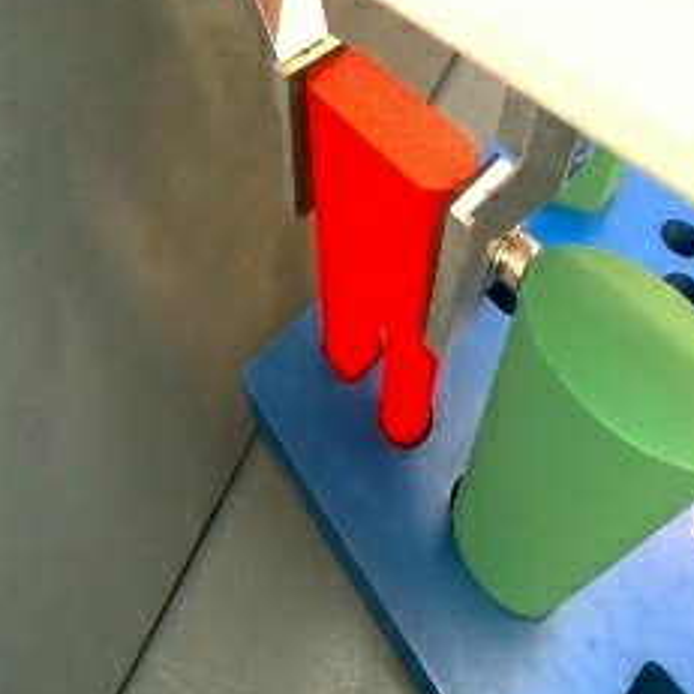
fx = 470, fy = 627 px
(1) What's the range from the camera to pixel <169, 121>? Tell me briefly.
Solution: Judging by eye, pixel <169, 121> is 22.3 cm from the camera.
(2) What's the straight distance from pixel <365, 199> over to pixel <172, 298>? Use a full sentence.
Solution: The segment joining pixel <365, 199> and pixel <172, 298> has a length of 12.4 cm.
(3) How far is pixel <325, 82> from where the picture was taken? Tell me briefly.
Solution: Looking through the camera, pixel <325, 82> is about 13.2 cm away.
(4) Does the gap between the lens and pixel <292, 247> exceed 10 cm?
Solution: yep
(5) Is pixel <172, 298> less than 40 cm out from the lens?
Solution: yep
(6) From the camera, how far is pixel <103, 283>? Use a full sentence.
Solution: From where the picture was taken, pixel <103, 283> is about 20.1 cm away.
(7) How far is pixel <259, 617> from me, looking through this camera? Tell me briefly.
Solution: The distance between the lens and pixel <259, 617> is 21.1 cm.
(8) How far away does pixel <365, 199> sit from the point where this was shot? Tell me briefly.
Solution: The photo places pixel <365, 199> at a depth of 13.2 cm.
